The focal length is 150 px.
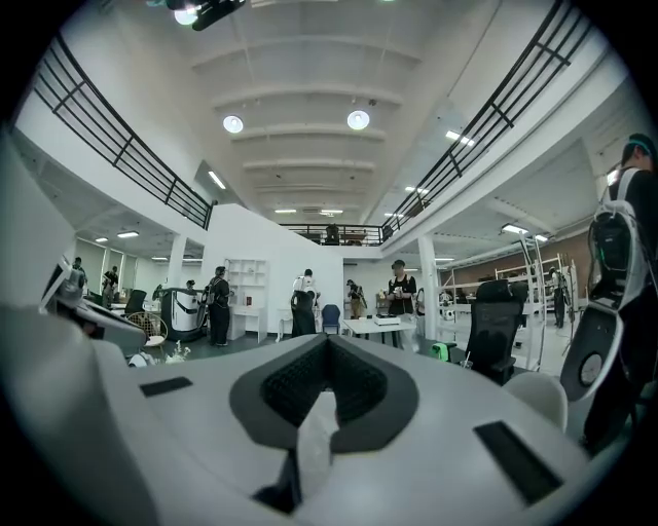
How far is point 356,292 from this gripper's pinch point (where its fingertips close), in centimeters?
559.9

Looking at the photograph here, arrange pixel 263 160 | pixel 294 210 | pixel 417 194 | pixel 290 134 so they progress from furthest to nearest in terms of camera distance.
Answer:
pixel 294 210, pixel 263 160, pixel 290 134, pixel 417 194

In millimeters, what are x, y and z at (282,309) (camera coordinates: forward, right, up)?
(3327, -1041, -1178)

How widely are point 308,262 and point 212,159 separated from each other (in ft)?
14.502

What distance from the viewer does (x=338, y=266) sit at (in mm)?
3876

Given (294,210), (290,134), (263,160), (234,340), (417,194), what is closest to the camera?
(234,340)

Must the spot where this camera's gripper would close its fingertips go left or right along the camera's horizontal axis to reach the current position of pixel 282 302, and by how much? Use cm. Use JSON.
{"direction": "left", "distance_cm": 109.4}

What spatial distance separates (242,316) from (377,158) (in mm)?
6926

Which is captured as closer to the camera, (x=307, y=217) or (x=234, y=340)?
(x=234, y=340)

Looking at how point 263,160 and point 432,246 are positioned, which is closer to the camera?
point 432,246

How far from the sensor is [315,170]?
576.0 centimetres

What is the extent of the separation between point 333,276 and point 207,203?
431.7 cm

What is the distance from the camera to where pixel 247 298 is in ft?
11.349

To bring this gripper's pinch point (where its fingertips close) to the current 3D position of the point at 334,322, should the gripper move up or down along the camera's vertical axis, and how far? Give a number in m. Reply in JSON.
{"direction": "down", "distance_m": 1.392}

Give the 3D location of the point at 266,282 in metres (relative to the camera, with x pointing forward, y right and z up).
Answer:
(3.582, -1.489, -0.588)

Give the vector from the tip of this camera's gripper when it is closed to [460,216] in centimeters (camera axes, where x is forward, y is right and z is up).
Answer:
(215.8, 240.9, 81.2)

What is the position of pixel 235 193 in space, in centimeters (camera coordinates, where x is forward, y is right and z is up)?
(524.8, -358.4, 250.1)

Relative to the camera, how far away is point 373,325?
5.541 feet

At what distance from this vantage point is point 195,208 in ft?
11.874

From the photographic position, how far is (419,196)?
3.359 m

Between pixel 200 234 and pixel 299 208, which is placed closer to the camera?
pixel 200 234

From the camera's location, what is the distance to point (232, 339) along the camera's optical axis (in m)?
2.845

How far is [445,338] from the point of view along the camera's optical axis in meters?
2.604

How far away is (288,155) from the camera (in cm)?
515.4

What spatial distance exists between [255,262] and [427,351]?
13.487 ft

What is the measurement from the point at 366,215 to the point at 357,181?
5.822ft

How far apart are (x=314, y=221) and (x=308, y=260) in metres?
5.035
